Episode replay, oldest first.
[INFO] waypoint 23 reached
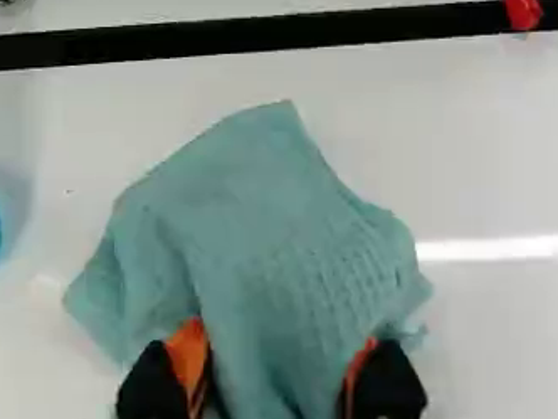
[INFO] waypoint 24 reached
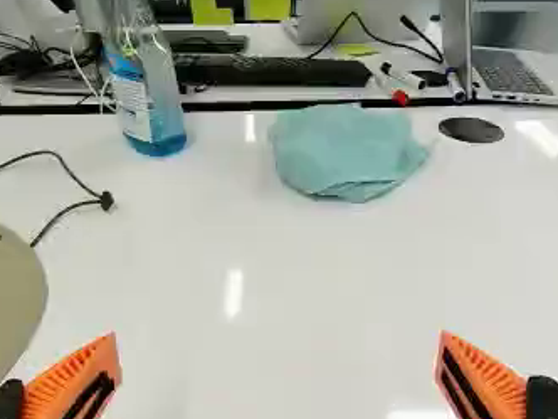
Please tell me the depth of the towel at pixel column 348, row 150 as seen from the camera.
47.8 centimetres

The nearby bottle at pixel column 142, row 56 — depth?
42.9 centimetres

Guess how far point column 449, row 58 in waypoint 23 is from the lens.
29.1 centimetres

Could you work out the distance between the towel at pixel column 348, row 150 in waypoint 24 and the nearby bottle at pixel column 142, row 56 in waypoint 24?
24.3 centimetres

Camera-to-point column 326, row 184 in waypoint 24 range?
43.9 centimetres

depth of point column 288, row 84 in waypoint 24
75.8 centimetres

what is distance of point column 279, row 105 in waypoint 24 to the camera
70.0 centimetres

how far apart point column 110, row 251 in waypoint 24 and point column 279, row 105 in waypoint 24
42.5 centimetres

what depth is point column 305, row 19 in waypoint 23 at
30.3 centimetres

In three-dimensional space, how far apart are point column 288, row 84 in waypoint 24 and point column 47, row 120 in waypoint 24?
39.8 centimetres

